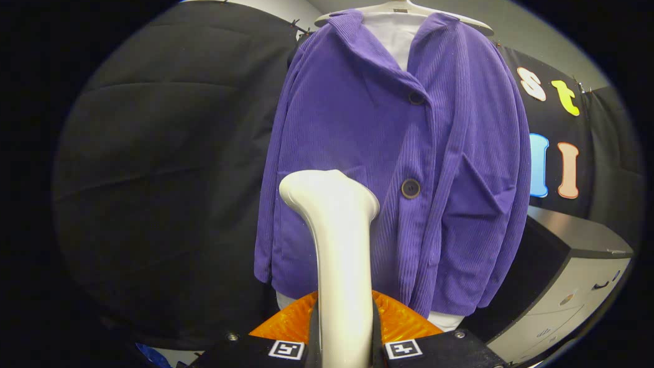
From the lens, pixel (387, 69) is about 0.20 meters away.
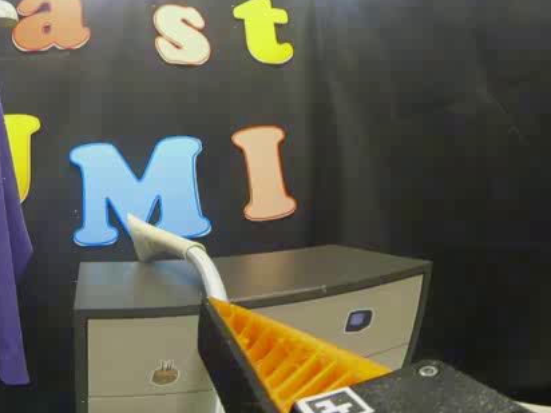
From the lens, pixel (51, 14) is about 1.02 meters away.
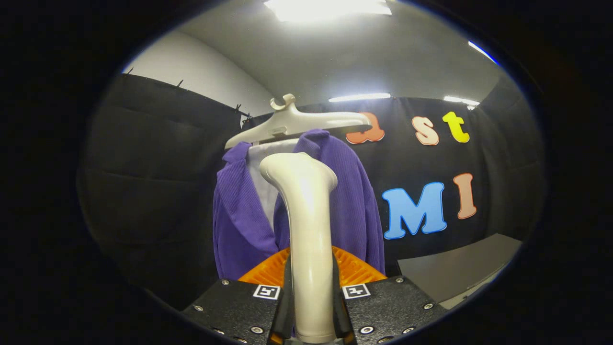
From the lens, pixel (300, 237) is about 0.11 meters away.
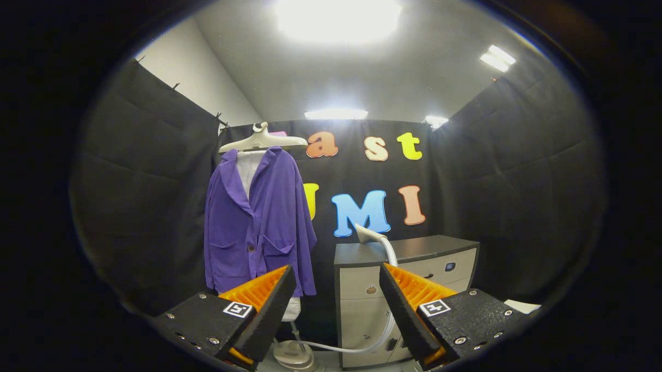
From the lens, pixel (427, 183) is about 1.13 meters away.
